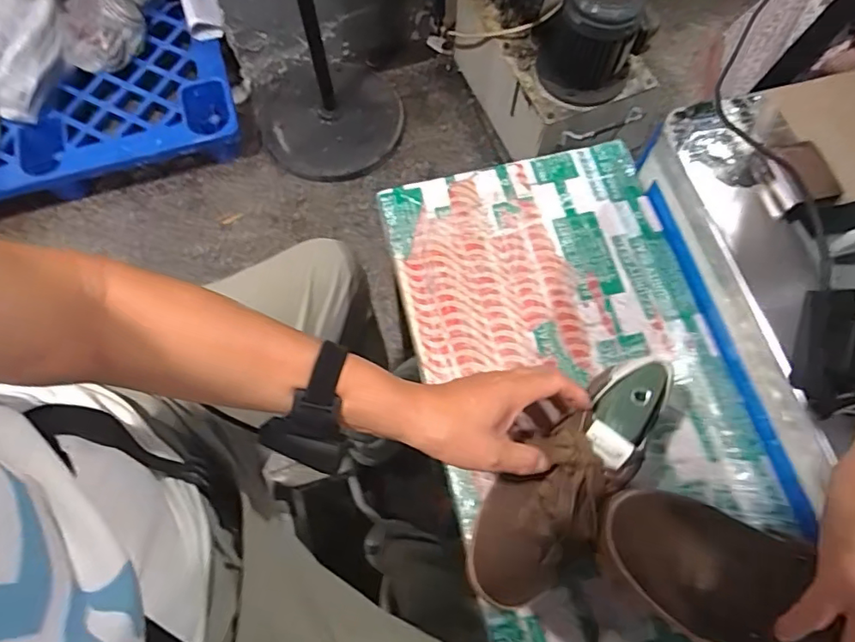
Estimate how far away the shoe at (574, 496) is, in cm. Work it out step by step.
Opposite edges: (644, 357), (498, 607)
Real span parallel to the image plane ≈ 25.3 cm
Span in the image = sqrt((644 - 498)^2 + (607 - 357)^2) = 290 px
Focal length ≈ 540 px
Distance from the camera = focal length * real span / span in the image = 540 * 25.3 / 290 = 47.1 cm
